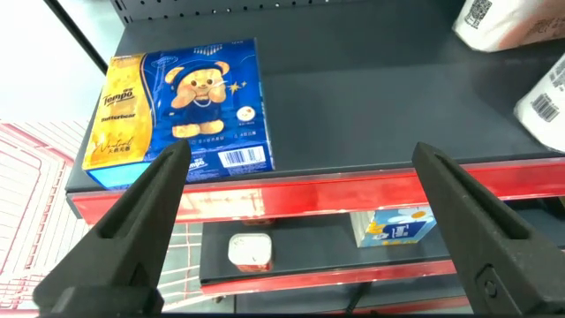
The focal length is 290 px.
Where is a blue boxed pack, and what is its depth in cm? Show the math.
Location: (181, 94)
Edges: (93, 127), (262, 104)
Size in pixels = sqrt((262 - 93)**2 + (127 - 104)**2) = 171 px
Actual size ~ 15.8 cm
Depth = focal length * actual size / size in pixels = 290 * 15.8 / 171 = 26.8 cm
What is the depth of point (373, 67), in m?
0.356
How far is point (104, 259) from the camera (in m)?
0.070
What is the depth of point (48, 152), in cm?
76.4
